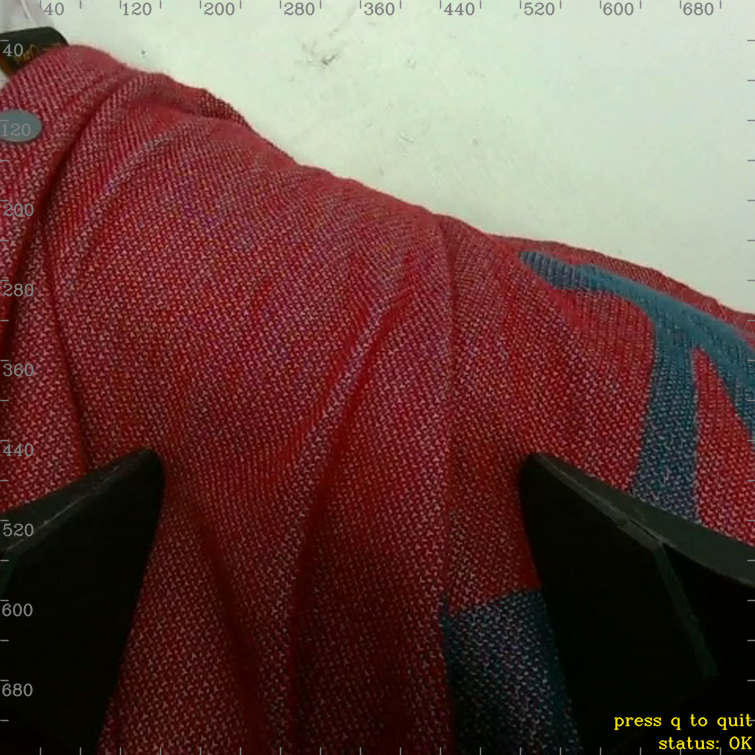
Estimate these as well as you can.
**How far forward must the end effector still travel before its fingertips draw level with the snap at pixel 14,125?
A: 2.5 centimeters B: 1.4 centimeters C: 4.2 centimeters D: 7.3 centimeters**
D

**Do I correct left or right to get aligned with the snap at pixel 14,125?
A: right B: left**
B

